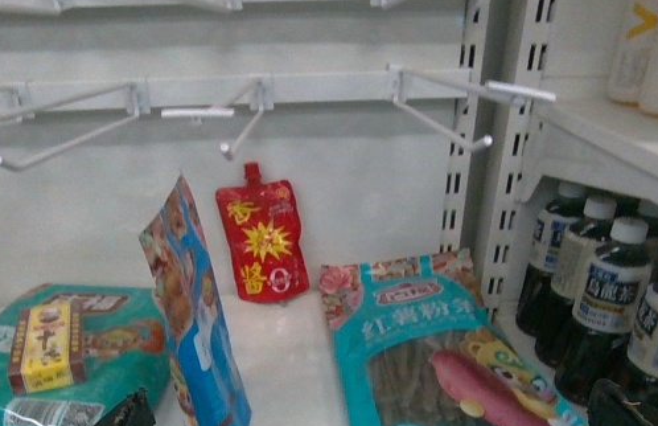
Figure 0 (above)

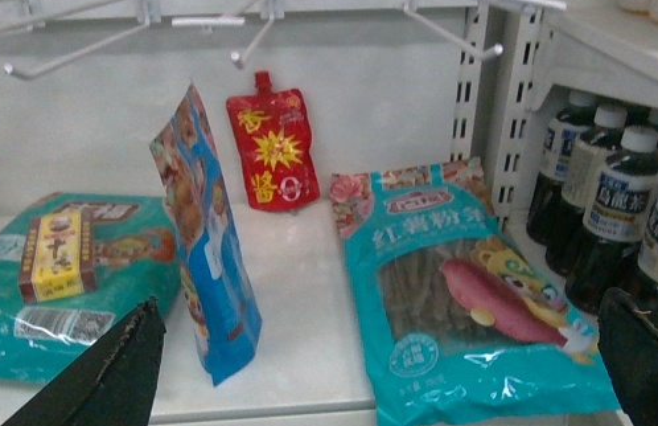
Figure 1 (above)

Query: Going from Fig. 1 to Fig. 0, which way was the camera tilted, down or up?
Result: up
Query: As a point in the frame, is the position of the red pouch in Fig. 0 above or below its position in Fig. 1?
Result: below
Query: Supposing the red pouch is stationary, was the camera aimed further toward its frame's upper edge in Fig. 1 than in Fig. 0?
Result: no
